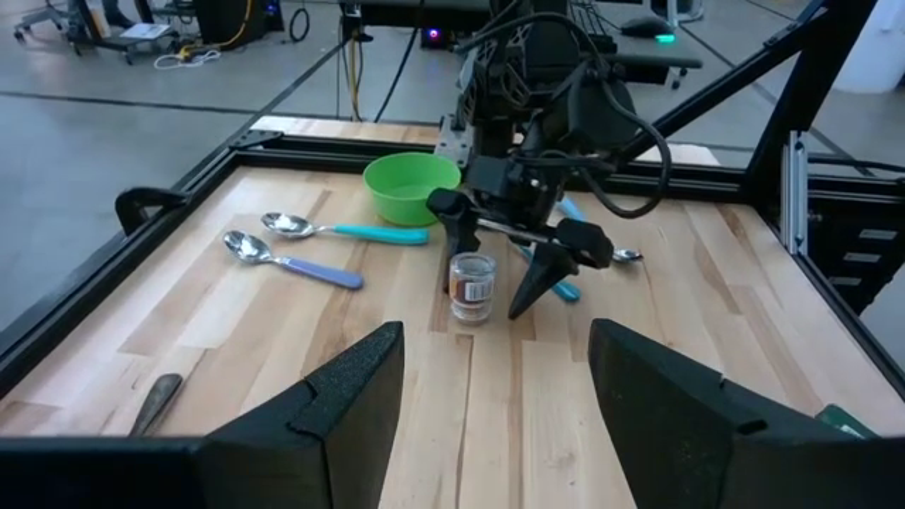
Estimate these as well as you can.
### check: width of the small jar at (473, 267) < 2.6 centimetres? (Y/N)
N.

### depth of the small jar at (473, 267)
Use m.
0.408 metres.

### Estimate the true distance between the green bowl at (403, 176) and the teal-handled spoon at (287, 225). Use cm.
16.0 centimetres.

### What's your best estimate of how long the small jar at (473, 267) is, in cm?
6.4 centimetres.

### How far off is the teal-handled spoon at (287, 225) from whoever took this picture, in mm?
527 millimetres.

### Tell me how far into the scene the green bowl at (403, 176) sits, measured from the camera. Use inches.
23.5 inches.

